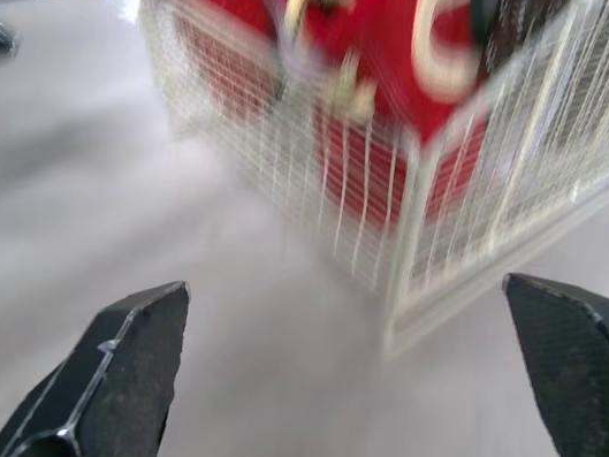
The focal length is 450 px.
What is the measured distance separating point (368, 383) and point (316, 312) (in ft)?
0.132

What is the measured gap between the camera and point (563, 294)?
7.9cm

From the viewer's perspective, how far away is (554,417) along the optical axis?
0.080 m

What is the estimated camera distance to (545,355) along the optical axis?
0.279 ft

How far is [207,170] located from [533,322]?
22.0 cm

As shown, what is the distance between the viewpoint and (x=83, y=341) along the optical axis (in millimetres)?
70

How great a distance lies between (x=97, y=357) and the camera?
0.217ft

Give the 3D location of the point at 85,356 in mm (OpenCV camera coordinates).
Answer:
(-33, 19, 67)

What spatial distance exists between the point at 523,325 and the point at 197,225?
0.592 feet

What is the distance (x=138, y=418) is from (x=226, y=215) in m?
0.180

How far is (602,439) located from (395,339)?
120 mm

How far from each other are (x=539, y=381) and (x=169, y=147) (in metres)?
0.258

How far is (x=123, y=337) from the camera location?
0.069 metres

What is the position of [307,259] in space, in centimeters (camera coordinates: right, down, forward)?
(0.2, 1.5, 22.3)

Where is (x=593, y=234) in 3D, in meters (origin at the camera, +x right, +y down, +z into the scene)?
(0.145, 0.003, 0.223)

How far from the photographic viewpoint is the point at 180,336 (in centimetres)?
9.6

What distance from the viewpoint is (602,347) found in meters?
0.067

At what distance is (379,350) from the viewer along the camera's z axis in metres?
0.182
